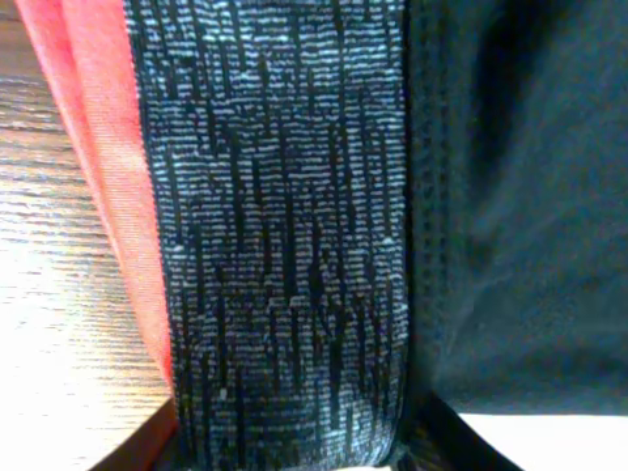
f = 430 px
> What is the grey-striped waistband seen at (x=279, y=224)'s position relative to the fingertips, in the tool frame? Use a full sentence.
Your fingertips get to the grey-striped waistband seen at (x=279, y=224) if you move the hand 0.1 inches to the left, 1.8 inches up and 0.4 inches back.
